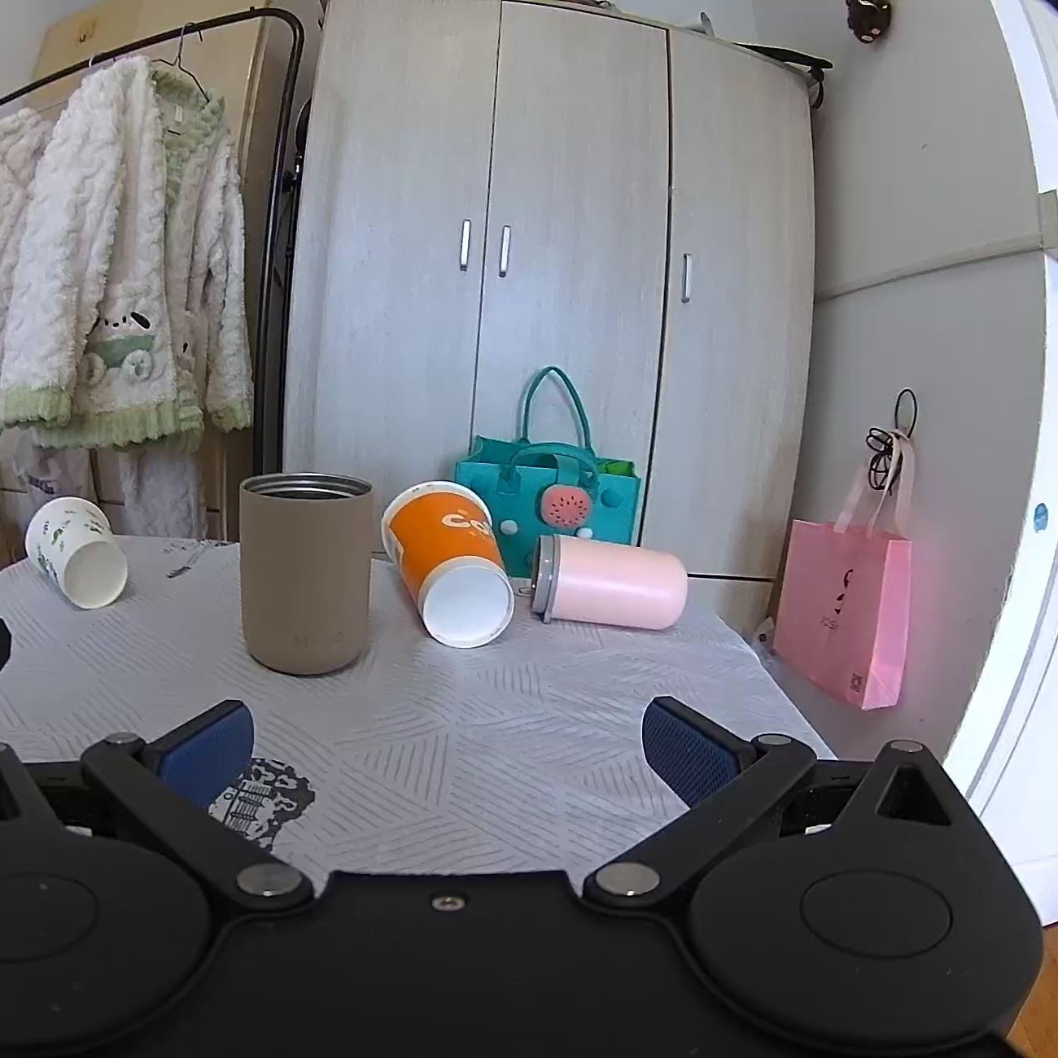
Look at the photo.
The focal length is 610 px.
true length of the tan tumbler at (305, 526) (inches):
4.6
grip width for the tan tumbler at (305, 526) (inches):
2.8
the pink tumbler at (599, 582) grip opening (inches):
2.3
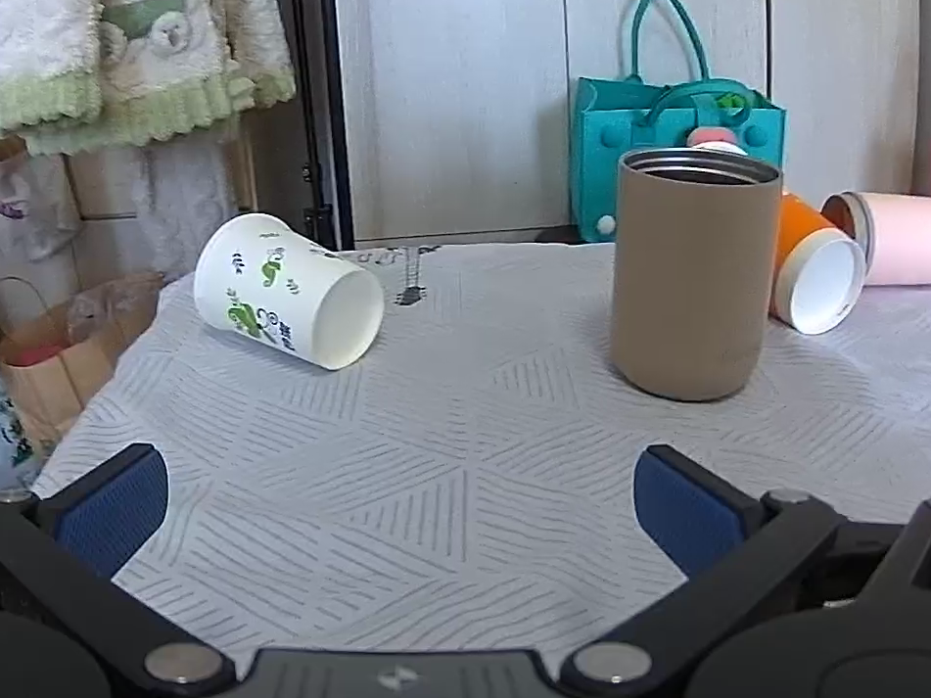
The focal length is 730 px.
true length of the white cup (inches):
3.9
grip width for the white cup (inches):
2.2
